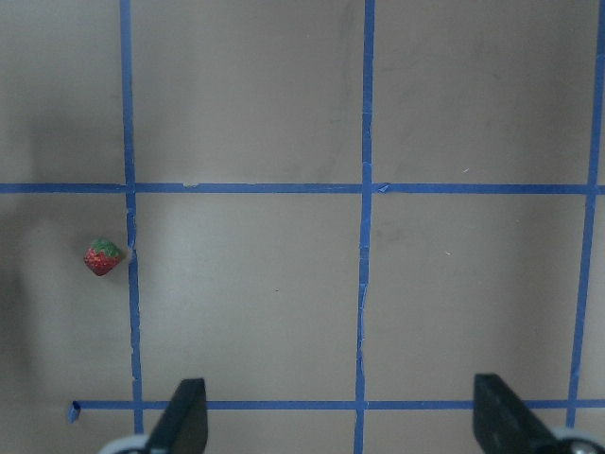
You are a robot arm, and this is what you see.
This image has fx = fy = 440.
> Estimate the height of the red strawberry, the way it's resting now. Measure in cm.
The red strawberry rises 2.9 centimetres from the work surface.
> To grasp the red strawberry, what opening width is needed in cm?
The red strawberry measures 3.1 centimetres across.
